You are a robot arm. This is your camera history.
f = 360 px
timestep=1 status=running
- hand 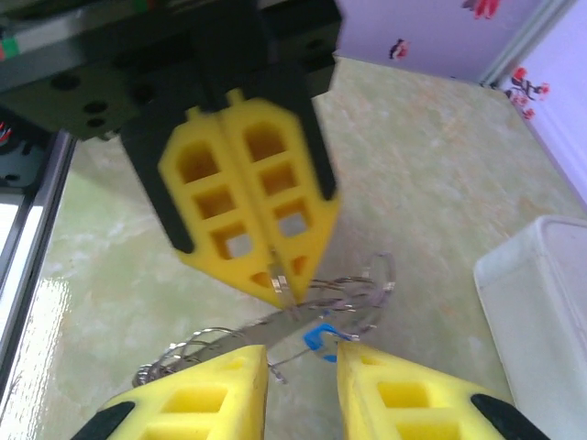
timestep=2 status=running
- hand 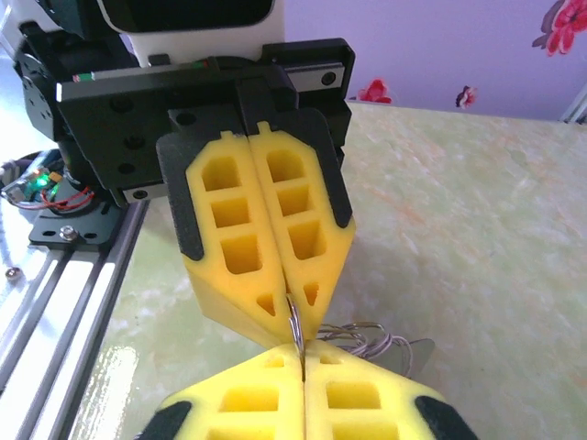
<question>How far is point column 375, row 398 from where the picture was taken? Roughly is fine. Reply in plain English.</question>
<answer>About 71 millimeters from the camera.</answer>
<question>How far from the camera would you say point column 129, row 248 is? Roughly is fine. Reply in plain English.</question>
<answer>It's roughly 330 millimeters from the lens.</answer>
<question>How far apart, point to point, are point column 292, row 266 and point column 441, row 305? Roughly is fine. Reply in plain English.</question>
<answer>Around 267 millimeters, point to point.</answer>
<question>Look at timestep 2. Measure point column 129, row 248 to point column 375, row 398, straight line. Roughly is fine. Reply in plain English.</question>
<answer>roughly 310 millimeters</answer>
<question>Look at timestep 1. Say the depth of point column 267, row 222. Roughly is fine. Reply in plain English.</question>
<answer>Estimated at 103 millimeters.</answer>
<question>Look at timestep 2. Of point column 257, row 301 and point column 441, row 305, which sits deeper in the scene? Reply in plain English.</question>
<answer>Point column 441, row 305 sits farther back.</answer>
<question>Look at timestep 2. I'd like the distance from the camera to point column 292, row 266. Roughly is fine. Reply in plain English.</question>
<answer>99 millimeters.</answer>
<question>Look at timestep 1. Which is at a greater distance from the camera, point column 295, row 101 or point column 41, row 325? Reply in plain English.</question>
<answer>It's point column 41, row 325.</answer>
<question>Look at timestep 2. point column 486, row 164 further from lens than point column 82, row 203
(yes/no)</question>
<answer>yes</answer>
